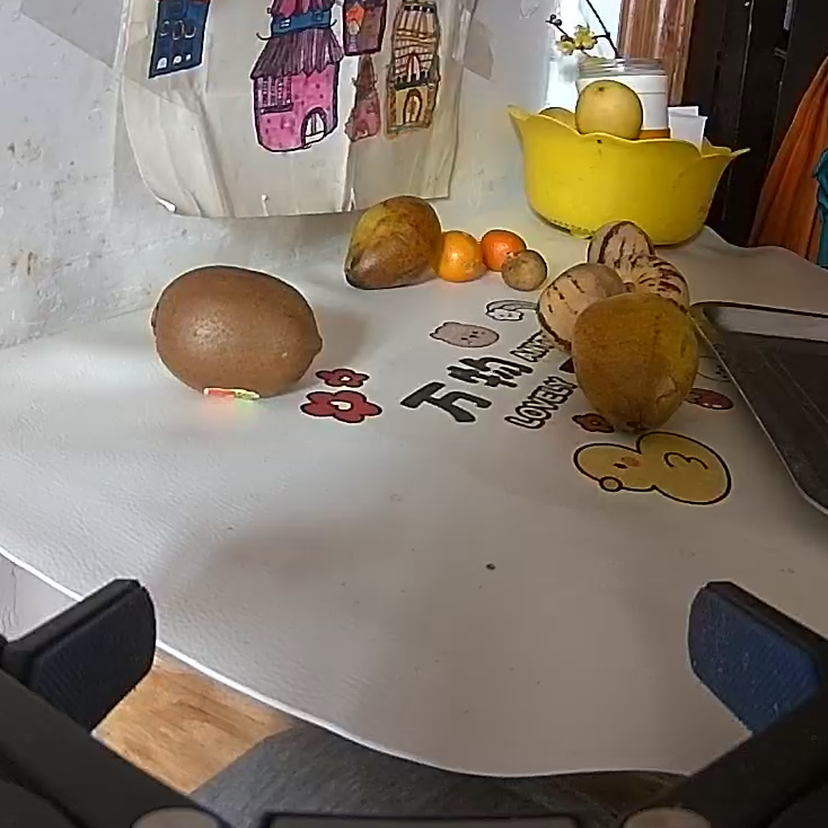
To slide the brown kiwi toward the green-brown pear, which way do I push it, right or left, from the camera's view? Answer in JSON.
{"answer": "right"}
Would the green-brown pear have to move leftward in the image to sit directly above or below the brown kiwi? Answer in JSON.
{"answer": "yes"}
